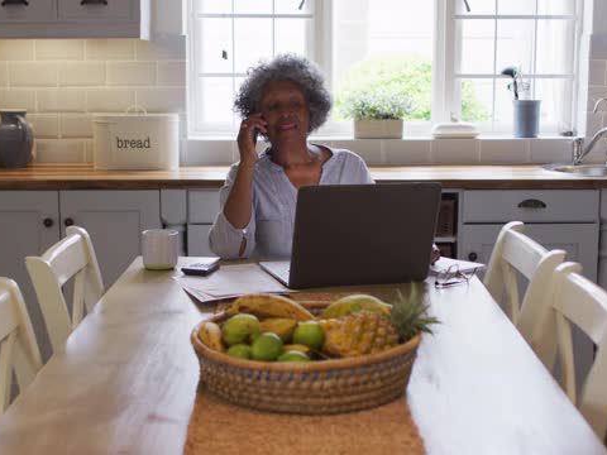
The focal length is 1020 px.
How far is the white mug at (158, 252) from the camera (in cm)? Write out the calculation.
Edge pixels: (160, 228), (160, 270)
Physical size ≈ 10.4 cm
Size in pixels = 270 - 228 = 42 px
Depth = focal length × physical size / size in pixels = 1020 × 10.4 / 42 = 252.6 cm
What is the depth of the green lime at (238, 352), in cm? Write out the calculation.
Edge pixels: (226, 351), (251, 351)
Physical size ≈ 3.6 cm
Size in pixels = 251 - 226 = 25 px
Depth = focal length × physical size / size in pixels = 1020 × 3.6 / 25 = 146.9 cm
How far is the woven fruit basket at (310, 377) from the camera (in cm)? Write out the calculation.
Edge pixels: (192, 345), (416, 358)
Physical size ≈ 32.4 cm
Size in pixels = √((416 - 192)² + (358 - 345)²) = 224 px
Depth = focal length × physical size / size in pixels = 1020 × 32.4 / 224 = 147.5 cm
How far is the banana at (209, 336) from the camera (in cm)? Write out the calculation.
Edge pixels: (211, 321), (211, 349)
Physical size ≈ 4.4 cm
Size in pixels = 349 - 321 = 28 px
Depth = focal length × physical size / size in pixels = 1020 × 4.4 / 28 = 160.3 cm
